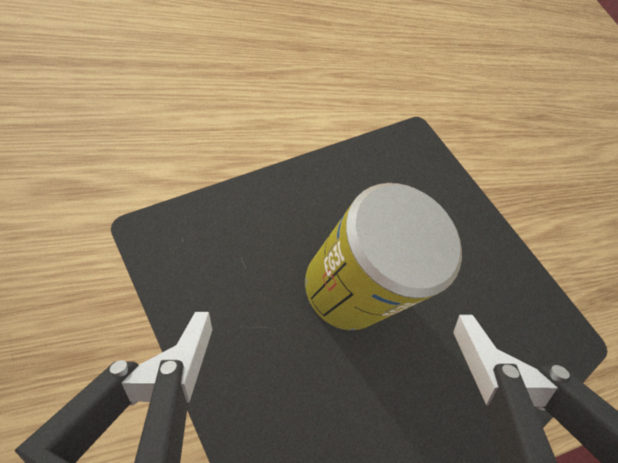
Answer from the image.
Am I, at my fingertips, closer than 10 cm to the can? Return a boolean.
True
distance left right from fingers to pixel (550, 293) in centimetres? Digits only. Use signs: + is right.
+24
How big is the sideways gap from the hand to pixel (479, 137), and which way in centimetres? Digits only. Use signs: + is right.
+20
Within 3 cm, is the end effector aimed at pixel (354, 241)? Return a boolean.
True
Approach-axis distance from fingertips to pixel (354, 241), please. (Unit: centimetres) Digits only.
7
